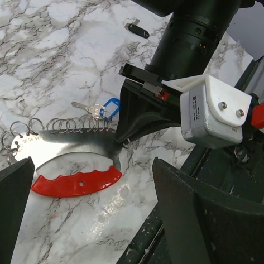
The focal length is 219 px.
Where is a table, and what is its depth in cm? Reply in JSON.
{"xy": [142, 209], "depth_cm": 29.0}
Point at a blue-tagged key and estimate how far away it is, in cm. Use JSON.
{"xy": [109, 106], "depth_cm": 33.8}
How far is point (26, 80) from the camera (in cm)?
30.5
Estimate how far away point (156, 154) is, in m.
0.335
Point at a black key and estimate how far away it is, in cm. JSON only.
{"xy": [138, 29], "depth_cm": 44.1}
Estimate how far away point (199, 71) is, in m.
0.218
